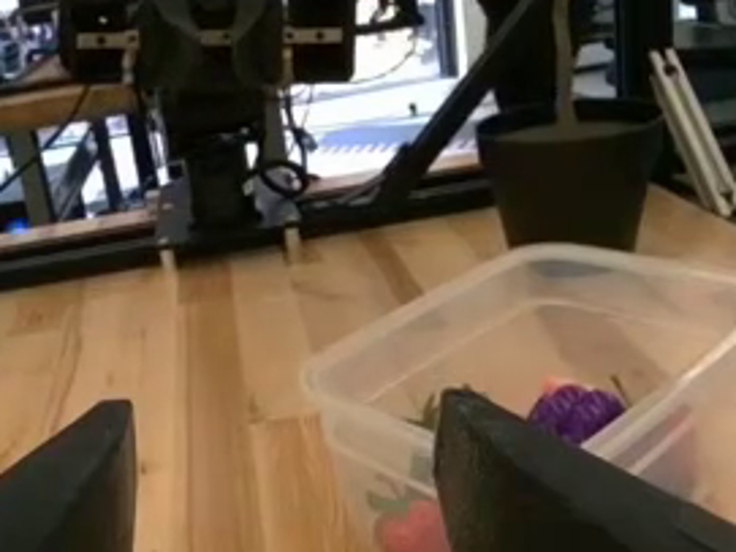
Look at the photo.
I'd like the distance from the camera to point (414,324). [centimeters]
38.5
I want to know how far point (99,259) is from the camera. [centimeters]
74.3
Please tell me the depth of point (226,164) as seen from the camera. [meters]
0.730
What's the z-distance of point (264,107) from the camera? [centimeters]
70.5
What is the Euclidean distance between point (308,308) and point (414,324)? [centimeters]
24.6
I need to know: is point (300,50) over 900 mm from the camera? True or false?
false
